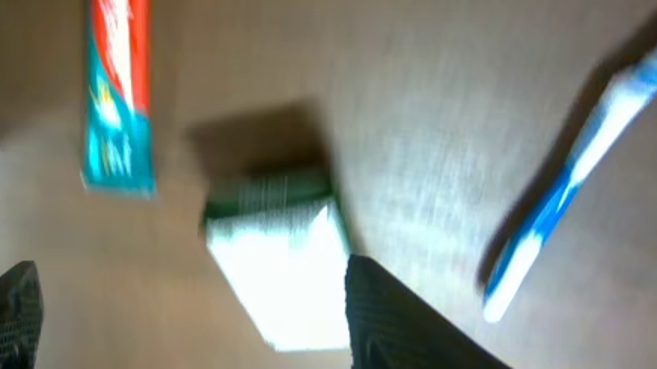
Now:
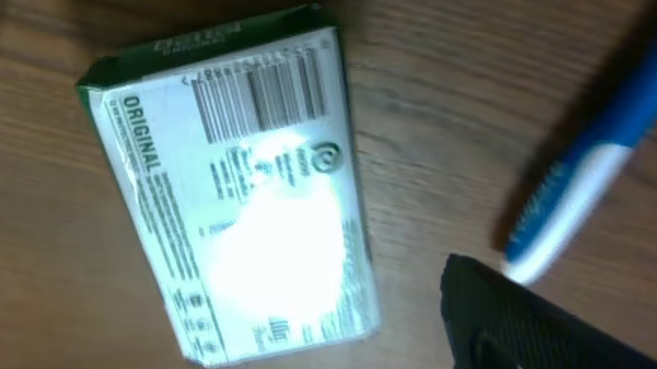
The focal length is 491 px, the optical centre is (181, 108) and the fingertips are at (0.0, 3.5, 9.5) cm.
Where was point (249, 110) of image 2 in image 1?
[290, 232]
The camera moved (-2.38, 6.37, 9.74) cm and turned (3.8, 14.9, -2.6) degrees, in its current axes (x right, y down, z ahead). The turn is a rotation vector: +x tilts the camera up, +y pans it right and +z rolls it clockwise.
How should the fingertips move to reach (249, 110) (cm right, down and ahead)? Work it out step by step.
In image 1: (290, 232)
Lens distortion: small
Without the rotation = (290, 232) rotated by (-3.8, -14.9, 2.6) degrees = (155, 266)
Parallax in y = 266 - 110 = 156 px
Pixels from centre = 266 - 108 = 158 px
Depth = (focal length * move down - pixels from centre * move ahead) / parallax = (491 * 6.37 - 158 * 9.74) / 156 = (3127.67 - 1538.92) / 156 = 1588.75 / 156 = 10.2 cm
Right of the camera = (x - centre x) * depth / focal length = (249 - 181) * 10.2 / 491 = 1.4 cm
Down from the camera = (y - centre y) * depth / focal length = (110 - 108) * 10.2 / 491 = 0.0 cm
Offset = (right, down, depth) - fingertips = (1.4, 0.0, 10.2) - (0.0, 3.5, 9.5) = (1.4, -3.5, 0.7) cm
Would closing now pinch that exact spot? no
